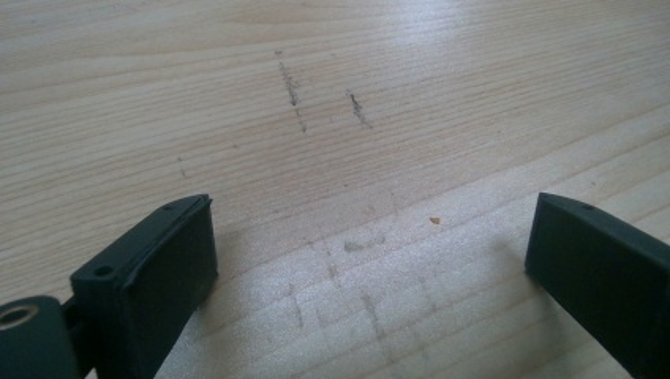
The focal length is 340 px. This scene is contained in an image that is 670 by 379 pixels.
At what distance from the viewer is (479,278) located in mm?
97

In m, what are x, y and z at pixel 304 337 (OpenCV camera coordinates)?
(-0.008, 0.039, 0.090)

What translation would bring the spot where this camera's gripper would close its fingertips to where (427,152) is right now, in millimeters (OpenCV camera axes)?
(22, -20, 3)

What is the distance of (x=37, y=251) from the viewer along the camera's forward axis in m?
0.102

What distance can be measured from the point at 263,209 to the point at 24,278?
0.230 ft

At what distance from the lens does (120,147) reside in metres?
0.118

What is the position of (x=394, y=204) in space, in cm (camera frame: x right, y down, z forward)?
(1.8, 0.5, 10.8)

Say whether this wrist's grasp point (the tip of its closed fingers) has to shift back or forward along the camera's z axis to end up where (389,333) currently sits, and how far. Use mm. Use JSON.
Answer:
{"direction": "back", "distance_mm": 23}

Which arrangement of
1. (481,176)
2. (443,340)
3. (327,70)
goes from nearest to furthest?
(443,340) < (481,176) < (327,70)

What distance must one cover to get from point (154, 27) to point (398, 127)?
11.3 centimetres

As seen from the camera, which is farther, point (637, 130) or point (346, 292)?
point (637, 130)

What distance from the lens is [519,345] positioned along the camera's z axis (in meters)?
0.089

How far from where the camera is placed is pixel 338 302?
94 millimetres

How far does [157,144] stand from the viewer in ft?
0.390

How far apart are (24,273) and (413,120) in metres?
0.130

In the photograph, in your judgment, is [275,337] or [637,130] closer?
[275,337]

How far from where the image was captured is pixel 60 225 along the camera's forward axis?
10.5 cm

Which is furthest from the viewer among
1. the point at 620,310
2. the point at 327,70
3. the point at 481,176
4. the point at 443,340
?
the point at 327,70

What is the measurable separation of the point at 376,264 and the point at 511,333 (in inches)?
1.56

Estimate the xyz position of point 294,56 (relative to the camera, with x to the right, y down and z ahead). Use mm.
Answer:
(-17, -54, 138)

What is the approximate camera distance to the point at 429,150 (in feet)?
0.384

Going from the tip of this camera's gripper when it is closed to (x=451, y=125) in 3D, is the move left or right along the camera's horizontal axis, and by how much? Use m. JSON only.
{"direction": "right", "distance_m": 0.031}

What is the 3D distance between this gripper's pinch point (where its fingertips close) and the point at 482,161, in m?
0.043

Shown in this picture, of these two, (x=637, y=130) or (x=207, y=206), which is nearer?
(x=207, y=206)

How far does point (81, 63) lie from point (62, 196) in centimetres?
6.1

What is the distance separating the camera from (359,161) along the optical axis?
115 mm

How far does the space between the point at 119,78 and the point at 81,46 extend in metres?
0.027
